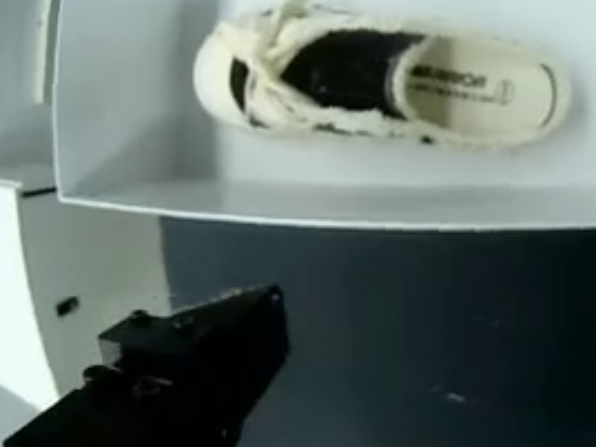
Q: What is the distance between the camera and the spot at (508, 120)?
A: 27.8 cm
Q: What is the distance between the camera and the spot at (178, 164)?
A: 40.1 cm
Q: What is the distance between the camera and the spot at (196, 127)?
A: 38.9 cm
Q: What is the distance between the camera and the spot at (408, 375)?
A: 37.0 cm
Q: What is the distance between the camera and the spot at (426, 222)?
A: 20.3 cm
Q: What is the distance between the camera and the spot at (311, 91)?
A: 29.3 cm
